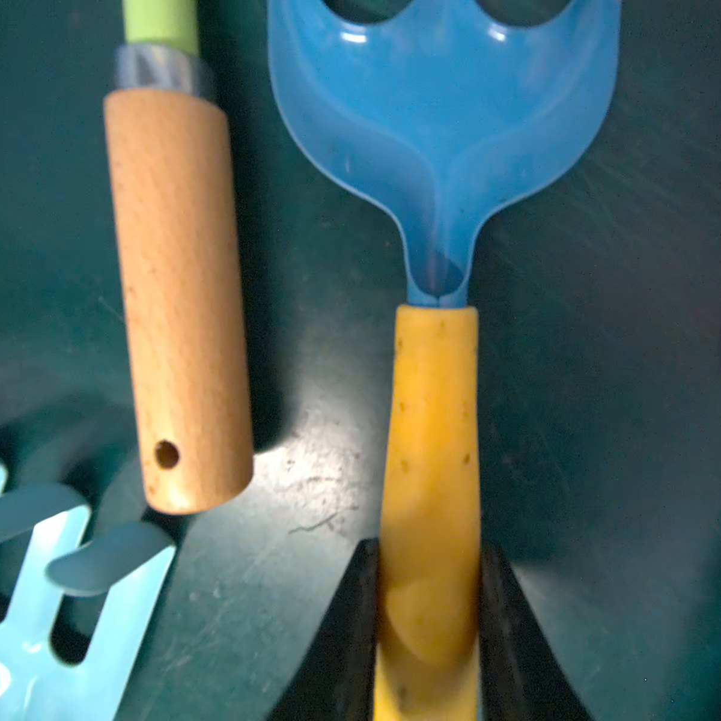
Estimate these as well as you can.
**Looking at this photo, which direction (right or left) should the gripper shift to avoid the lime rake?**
right

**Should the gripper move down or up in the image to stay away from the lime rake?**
down

